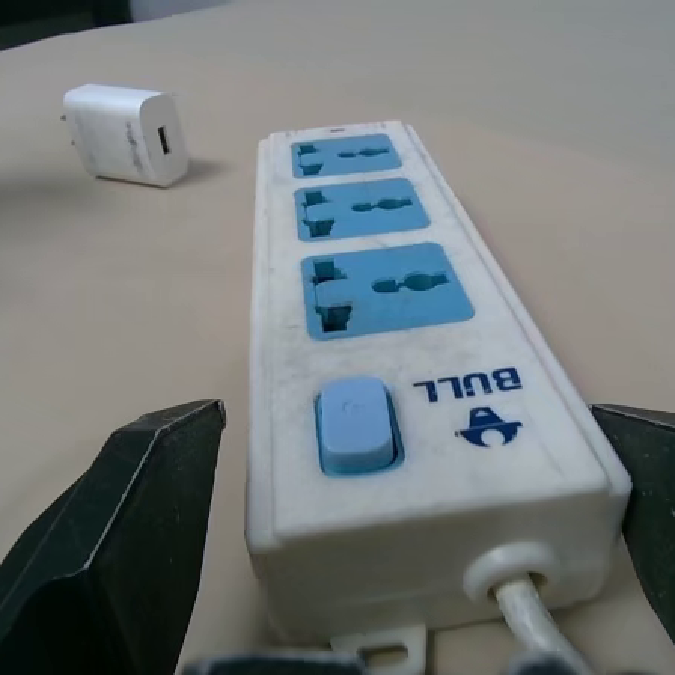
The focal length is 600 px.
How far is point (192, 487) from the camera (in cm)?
8.6
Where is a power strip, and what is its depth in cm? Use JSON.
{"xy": [433, 466], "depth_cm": 8.6}
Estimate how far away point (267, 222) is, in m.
0.151
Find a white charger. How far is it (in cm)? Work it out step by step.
Location: (125, 128)
Opposite edges: (69, 127), (184, 142)
Apparent size = sqrt((184 - 69)**2 + (142 - 127)**2) = 116 px
Real size ~ 5.0 cm
Distance = focal length * real size / apparent size = 600 * 5.0 / 116 = 25.9 cm
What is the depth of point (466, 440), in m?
0.089
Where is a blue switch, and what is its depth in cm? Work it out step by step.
Location: (356, 418)
Opposite edges: (319, 428), (394, 421)
Apparent size = sqrt((394 - 319)**2 + (428 - 421)**2) = 75 px
Real size ~ 1.1 cm
Distance = focal length * real size / apparent size = 600 * 1.1 / 75 = 8.8 cm
